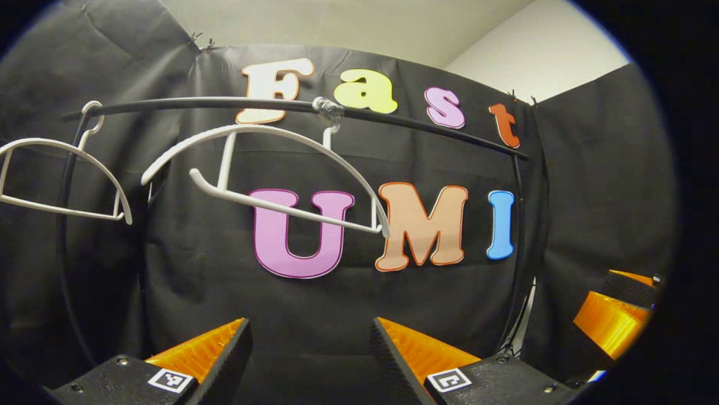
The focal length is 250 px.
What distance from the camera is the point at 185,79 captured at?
0.62m

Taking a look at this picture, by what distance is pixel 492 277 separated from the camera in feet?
2.47

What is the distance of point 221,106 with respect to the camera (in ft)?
0.84

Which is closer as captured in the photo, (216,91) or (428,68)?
(216,91)

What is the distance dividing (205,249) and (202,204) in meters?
0.16

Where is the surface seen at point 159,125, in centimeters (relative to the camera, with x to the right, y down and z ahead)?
(-58.4, -27.9, 51.7)

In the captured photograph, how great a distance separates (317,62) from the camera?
30.80 inches

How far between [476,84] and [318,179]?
0.96 metres

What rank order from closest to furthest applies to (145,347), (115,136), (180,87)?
(115,136)
(145,347)
(180,87)

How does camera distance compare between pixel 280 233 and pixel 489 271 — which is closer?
pixel 280 233

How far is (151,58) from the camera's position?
404 millimetres

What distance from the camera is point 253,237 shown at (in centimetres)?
63.9

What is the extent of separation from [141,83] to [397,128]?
82.4cm

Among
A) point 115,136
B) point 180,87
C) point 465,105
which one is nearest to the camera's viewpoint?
point 115,136

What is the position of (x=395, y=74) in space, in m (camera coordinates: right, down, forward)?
(0.170, -0.570, 0.846)

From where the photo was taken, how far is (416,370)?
3.36 inches

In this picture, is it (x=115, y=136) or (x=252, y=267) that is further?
(x=252, y=267)

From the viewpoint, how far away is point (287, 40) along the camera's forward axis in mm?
1544

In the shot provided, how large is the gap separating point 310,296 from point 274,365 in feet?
0.97

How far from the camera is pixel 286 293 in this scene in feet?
2.05

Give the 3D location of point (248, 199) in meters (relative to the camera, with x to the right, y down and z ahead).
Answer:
(-0.086, -0.003, 0.176)

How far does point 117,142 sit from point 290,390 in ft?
3.24

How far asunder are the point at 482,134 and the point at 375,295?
0.81 m
